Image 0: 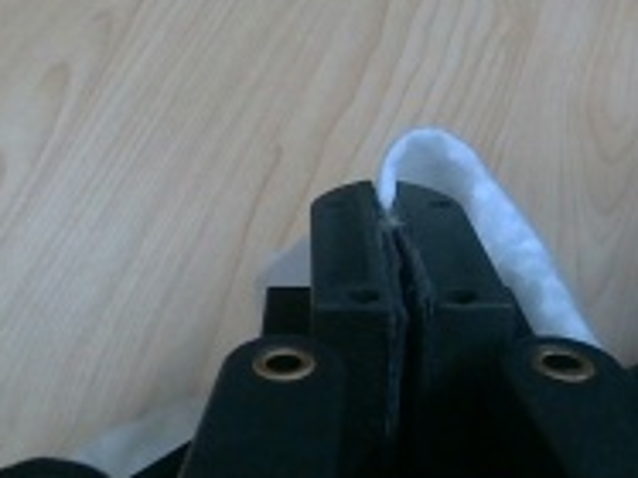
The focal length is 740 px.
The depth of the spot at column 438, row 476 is 3.2 inches.
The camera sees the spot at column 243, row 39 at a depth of 12.5 inches.
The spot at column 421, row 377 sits 3.2 inches from the camera.
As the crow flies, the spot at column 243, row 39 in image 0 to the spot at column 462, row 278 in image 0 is 10.1 inches.
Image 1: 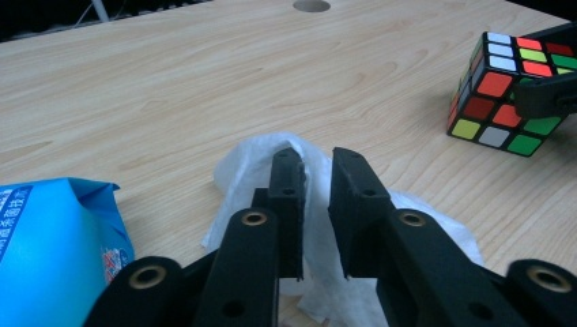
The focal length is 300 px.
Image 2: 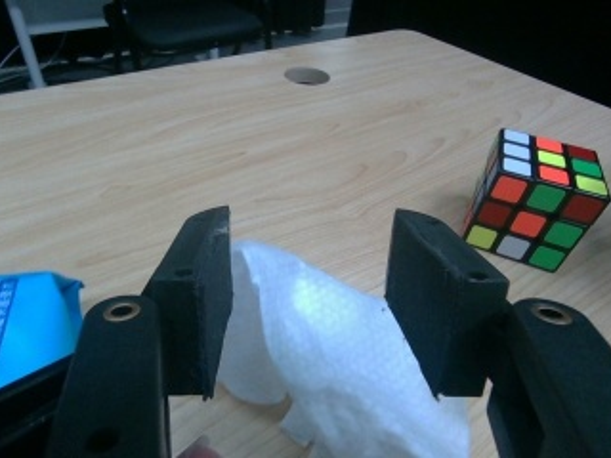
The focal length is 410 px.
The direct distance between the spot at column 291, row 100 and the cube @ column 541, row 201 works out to 9.8 inches.
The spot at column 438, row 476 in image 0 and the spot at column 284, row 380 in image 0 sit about 0.9 inches from each other.
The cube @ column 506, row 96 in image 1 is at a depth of 7.1 inches.
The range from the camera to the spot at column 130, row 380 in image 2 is 2.1 inches.
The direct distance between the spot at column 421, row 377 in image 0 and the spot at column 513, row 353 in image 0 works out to 0.4 inches.
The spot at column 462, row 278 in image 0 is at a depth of 3.3 inches.
